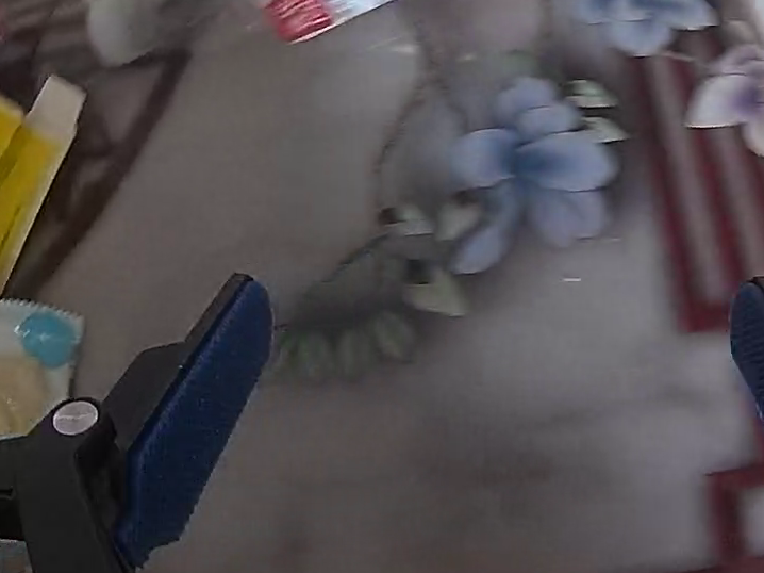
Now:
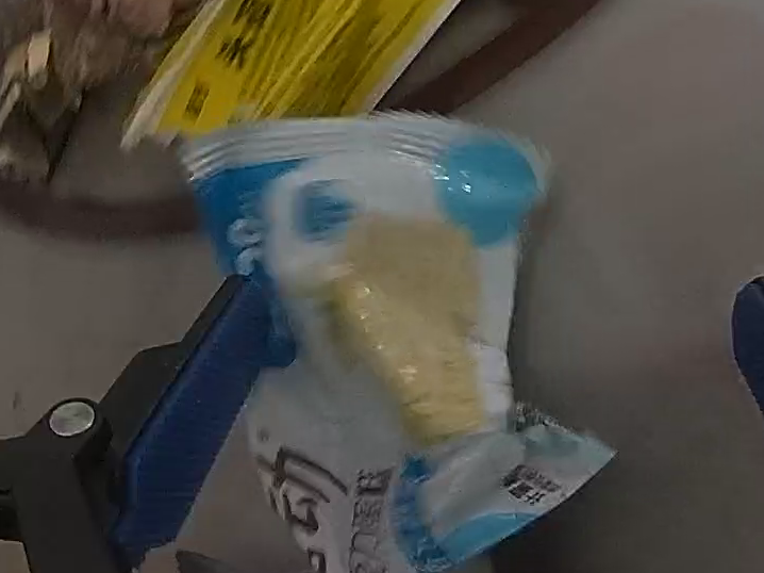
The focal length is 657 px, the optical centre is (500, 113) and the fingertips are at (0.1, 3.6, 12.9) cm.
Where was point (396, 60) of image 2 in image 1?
[4, 267]
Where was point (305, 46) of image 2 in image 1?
out of view
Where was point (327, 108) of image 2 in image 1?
out of view
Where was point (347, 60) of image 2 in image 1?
out of view
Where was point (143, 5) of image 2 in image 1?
out of view
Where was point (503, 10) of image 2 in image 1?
[56, 226]
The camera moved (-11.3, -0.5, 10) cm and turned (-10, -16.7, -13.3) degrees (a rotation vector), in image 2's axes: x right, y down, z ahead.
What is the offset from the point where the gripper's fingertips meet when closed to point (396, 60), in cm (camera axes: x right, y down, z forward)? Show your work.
In image 1: (4, 267)
Lens distortion: too large to triangulate
Depth ~ 15.7 cm
Right of the camera = (x - centre x) * depth / focal length = (396 - 500) * 15.7 / 657 = -2.5 cm
Down from the camera = (y - centre y) * depth / focal length = (60 - 113) * 15.7 / 657 = -1.3 cm
From the fingertips = (right, down, depth) - fingertips = (-2.5, -1.3, 15.7) - (0.1, 3.6, 12.9) = (-2.6, -4.9, 2.8) cm
Would the fingertips close on that exact spot? no
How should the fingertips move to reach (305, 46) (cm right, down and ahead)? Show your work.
In image 1: out of view, so can't triangulate
Depth ~ 13.7 cm
Right of the camera = (x - centre x) * depth / focal length = (305 - 500) * 13.7 / 657 = -4.1 cm
Down from the camera = (y - centre y) * depth / focal length = (46 - 113) * 13.7 / 657 = -1.4 cm
From the fingertips = (right, down, depth) - fingertips = (-4.1, -1.4, 13.7) - (0.1, 3.6, 12.9) = (-4.2, -5.0, 0.8) cm
Would the fingertips close on that exact spot? no
